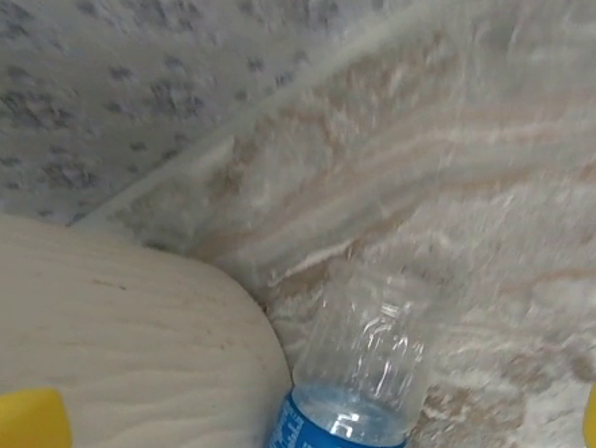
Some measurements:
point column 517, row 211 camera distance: 0.27m
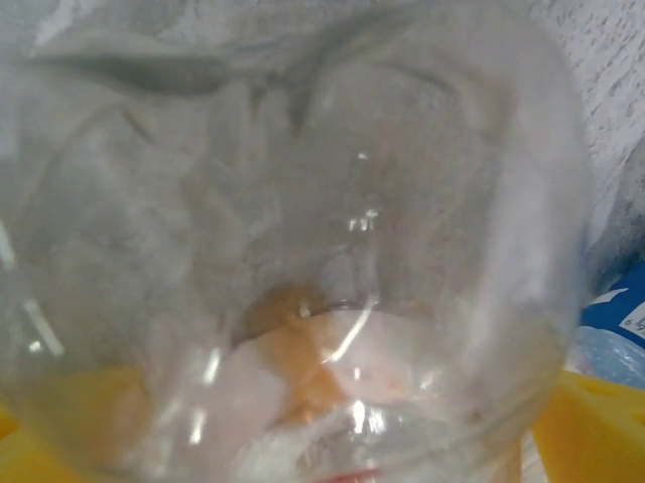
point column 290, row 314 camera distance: 0.10m
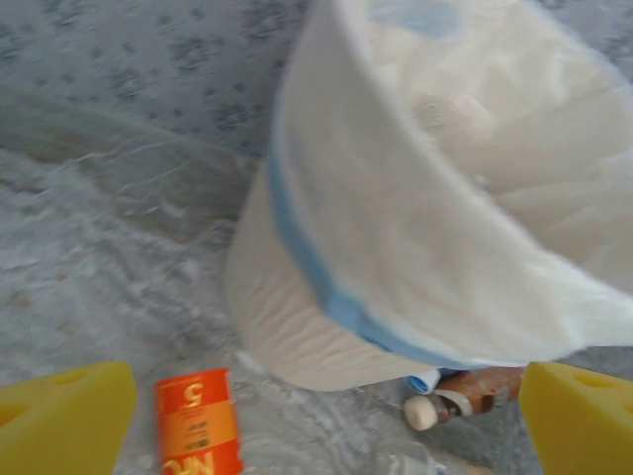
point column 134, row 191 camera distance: 0.41m
